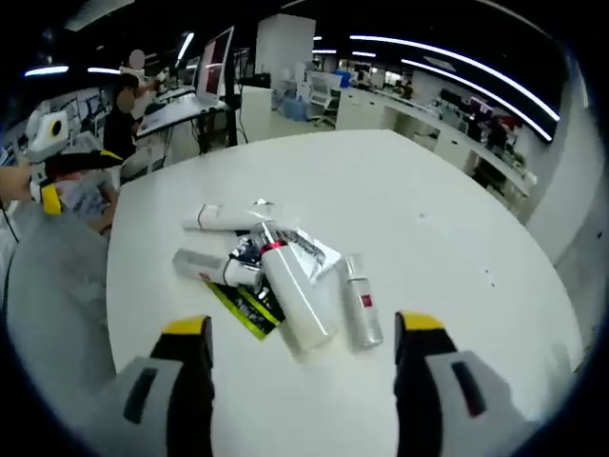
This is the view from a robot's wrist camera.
Query: For this photo, is the black-and-green sachet at (245,307) or point (452,186) closer to the camera?
Result: The black-and-green sachet at (245,307), it seems.
Query: Is distance camera to point (161,296) smaller than 4 inches? (Y/N)
Result: N
Query: What's the camera's distance to point (266,124)? Answer in inches. Round it.
Result: It's roughly 73 inches from the lens.
Query: From where this photo was taken, how far away is point (339,350)? Answer in inches. Round it.
Result: That's 7 inches.
